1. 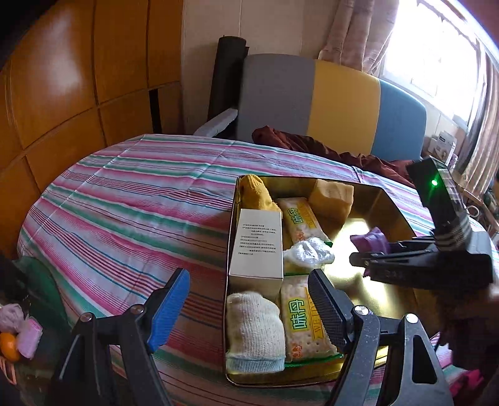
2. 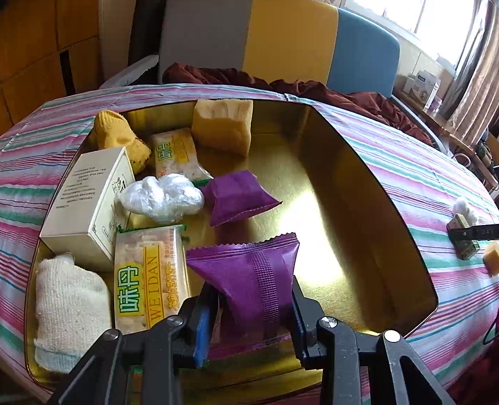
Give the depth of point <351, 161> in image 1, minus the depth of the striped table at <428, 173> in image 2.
14.4cm

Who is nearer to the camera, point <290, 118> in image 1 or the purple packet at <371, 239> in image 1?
The purple packet at <371, 239> in image 1

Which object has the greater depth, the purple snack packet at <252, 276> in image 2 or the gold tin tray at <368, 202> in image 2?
The gold tin tray

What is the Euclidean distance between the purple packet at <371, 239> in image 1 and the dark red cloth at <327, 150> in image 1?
Approximately 44.4cm

